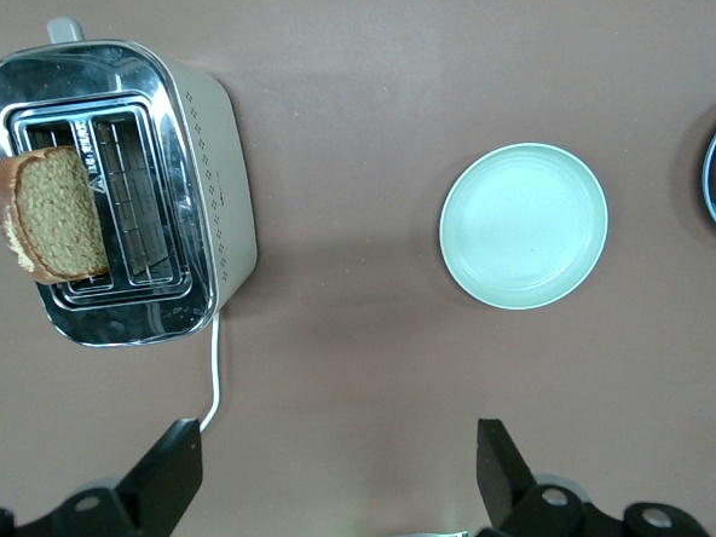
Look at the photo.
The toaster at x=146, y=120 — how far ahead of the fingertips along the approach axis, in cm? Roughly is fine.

Approx. 21 centimetres.

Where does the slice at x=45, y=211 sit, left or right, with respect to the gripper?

Left, no doubt.

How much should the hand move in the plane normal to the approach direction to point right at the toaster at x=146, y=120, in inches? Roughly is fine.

It's 6 inches to the left and 6 inches up.

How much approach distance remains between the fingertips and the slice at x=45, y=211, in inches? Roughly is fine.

About 8 inches.

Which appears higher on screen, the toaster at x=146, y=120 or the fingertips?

The toaster at x=146, y=120 is higher in the picture.

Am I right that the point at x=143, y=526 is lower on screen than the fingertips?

Yes.

